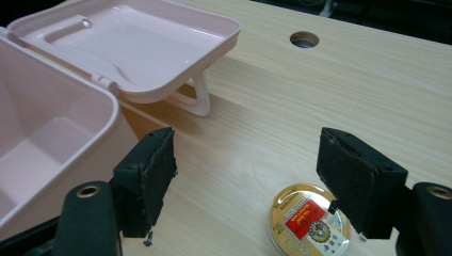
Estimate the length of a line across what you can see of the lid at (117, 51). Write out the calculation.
Real span ≈ 18.9 cm
Endpoints: (37, 51), (226, 51)
Span in the image = 226 - 37 = 189 px
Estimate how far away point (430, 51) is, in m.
0.360
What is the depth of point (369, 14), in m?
1.526
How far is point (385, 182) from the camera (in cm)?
6.4
